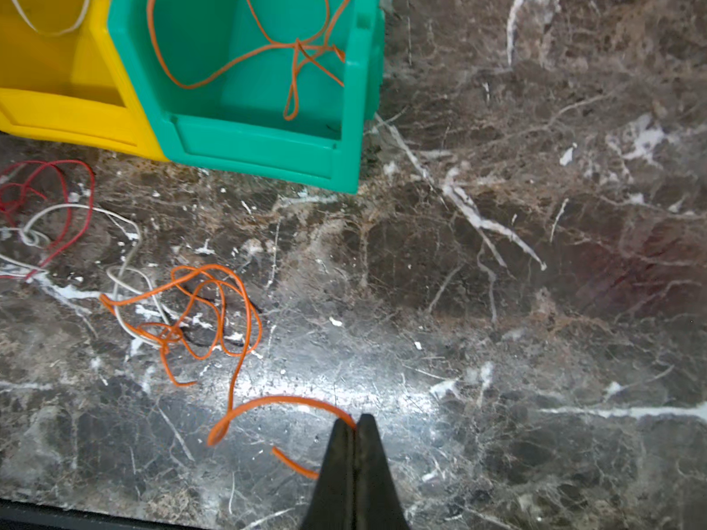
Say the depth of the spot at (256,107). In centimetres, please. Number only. 20.6
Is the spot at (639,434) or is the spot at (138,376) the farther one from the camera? spot at (138,376)
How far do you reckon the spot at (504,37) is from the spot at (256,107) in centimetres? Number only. 17.1
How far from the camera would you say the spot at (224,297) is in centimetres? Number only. 21.2
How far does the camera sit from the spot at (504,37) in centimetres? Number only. 19.4
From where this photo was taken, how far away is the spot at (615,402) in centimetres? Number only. 18.6
